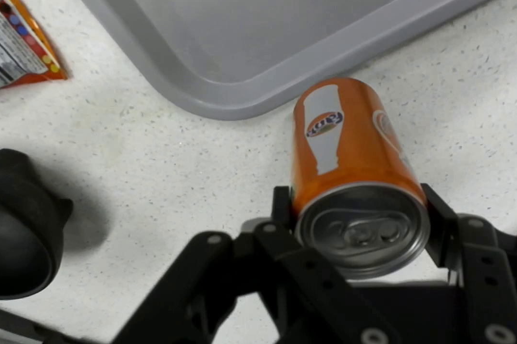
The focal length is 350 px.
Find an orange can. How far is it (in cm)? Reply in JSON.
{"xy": [359, 201], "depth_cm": 14.0}
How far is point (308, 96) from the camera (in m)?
0.200
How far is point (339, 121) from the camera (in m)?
0.165
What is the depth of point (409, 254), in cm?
14.7
